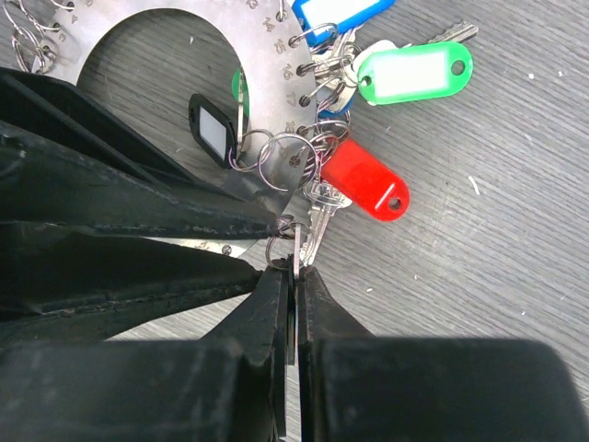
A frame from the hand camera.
Q1. Splitting the image down the middle and listing items per half, on which half's list, left or right, does the green-tagged key at x=425, y=71 not appear?
A1. Left.

Q2. If the green-tagged key at x=425, y=71 were shoved to the left across the picture, would it head toward the middle or the edge?
A2. The middle.

Q3. If you slide a card upward over the picture from the bottom, which of the green-tagged key at x=425, y=71 or the thin silver key at x=325, y=195 disappears sooner?
A3. The thin silver key.

